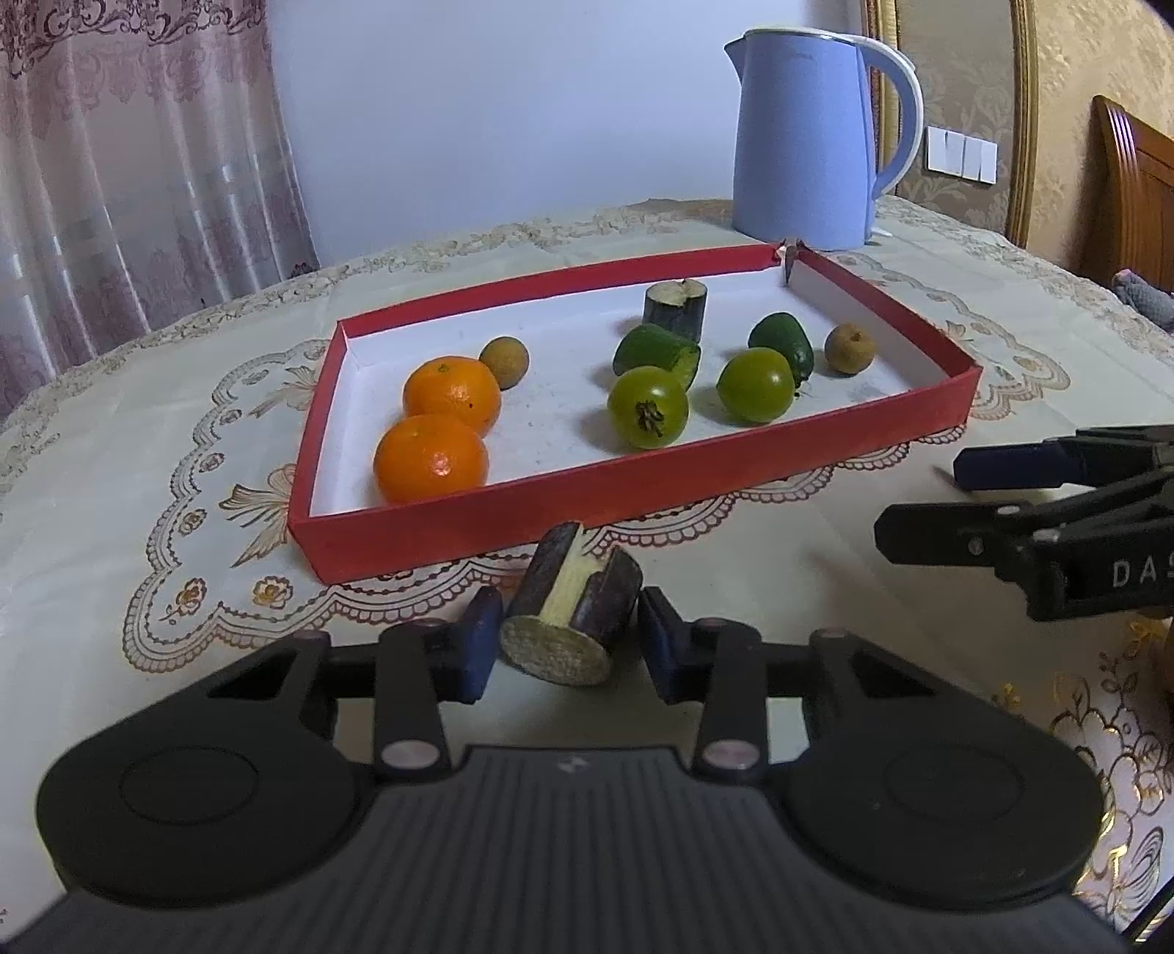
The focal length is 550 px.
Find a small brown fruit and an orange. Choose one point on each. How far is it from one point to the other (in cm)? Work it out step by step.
Small brown fruit: pixel (850, 349), depth ≈ 25.6 cm
Orange: pixel (430, 455), depth ≈ 18.9 cm
Gap in the image plane ≈ 20.3 cm
Depth gap = 25.6 − 18.9 = 6.7 cm
Straight-line distance = √(gap in the image plane² + depth gap²) = √(20.3² + 6.7²) = 21.4 cm
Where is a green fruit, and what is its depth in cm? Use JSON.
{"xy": [756, 385], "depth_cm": 22.7}
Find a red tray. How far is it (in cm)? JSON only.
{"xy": [348, 534], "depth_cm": 17.0}
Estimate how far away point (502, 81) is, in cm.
88.7
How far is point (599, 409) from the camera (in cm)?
25.9
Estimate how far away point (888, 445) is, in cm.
22.0
